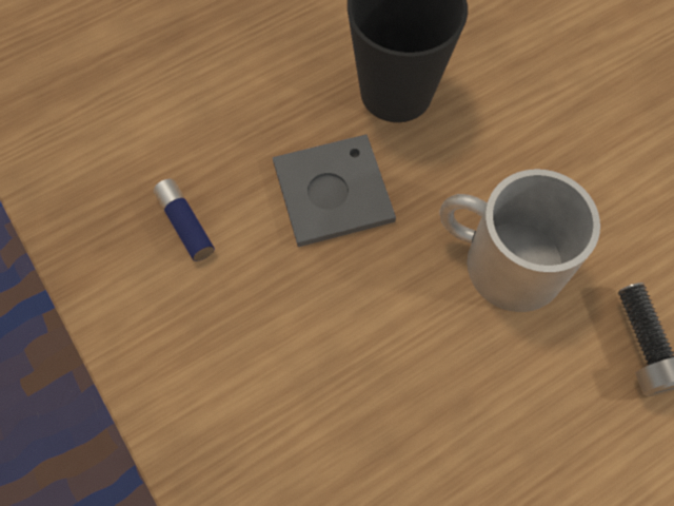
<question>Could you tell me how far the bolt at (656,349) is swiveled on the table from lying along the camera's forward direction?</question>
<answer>~14 degrees</answer>
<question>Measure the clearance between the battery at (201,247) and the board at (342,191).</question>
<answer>~59 mm</answer>
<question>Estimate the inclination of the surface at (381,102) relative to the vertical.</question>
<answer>~7 degrees</answer>
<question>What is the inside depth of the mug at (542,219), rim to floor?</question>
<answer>~73 mm</answer>
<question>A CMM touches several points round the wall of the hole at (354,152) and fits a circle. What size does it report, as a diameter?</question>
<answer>~8 mm</answer>
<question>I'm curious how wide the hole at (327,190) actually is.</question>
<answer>~31 mm</answer>
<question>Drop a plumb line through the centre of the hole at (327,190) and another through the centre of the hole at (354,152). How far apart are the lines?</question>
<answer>~39 mm</answer>
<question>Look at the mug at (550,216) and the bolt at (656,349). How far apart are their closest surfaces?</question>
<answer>~34 mm</answer>
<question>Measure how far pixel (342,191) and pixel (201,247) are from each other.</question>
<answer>~116 mm</answer>
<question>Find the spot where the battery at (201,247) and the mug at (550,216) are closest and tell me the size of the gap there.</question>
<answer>~165 mm</answer>
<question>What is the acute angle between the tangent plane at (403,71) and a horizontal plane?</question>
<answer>~83 degrees</answer>
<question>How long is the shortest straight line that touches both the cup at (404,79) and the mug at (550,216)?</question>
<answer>~91 mm</answer>
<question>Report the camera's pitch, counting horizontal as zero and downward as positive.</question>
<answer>~67 degrees</answer>
